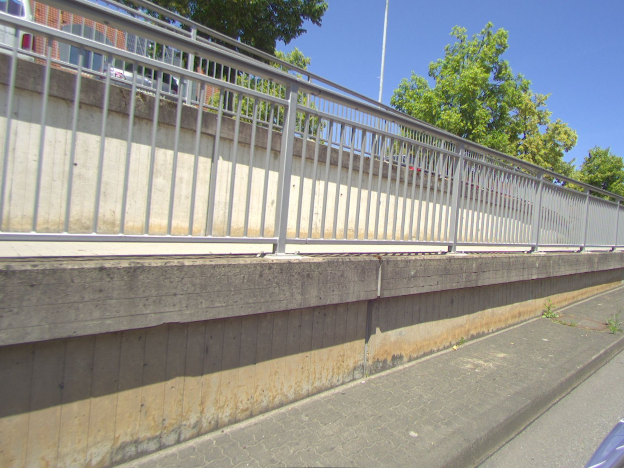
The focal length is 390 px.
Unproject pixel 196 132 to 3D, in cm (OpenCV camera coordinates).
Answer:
(-182, -154, 614)

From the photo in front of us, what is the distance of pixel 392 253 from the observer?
12.6 ft

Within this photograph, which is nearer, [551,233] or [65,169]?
[65,169]

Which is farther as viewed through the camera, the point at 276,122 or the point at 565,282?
the point at 565,282

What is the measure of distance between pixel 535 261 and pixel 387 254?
305 centimetres

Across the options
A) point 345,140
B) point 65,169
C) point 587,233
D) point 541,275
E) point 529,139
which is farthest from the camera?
point 529,139

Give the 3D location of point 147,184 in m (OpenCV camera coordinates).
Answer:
(-2.38, -0.69, 5.67)

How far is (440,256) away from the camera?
392 centimetres

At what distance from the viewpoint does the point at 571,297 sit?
6.76 m

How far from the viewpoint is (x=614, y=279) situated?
8.61m

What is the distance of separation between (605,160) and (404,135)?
39.8 m

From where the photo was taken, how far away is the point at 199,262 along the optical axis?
232cm

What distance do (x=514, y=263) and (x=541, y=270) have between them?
956 mm

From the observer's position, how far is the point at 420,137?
3667 mm

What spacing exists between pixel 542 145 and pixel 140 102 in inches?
1083

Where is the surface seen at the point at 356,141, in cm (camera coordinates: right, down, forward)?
(38, -76, 327)

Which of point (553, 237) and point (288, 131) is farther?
point (553, 237)

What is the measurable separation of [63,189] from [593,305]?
848 cm

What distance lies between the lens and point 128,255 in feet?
8.12

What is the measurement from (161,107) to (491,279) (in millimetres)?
4069

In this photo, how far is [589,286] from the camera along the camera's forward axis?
7464 mm

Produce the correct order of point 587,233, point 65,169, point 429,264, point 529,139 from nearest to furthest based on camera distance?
point 429,264, point 65,169, point 587,233, point 529,139

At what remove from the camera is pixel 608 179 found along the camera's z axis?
33.9m
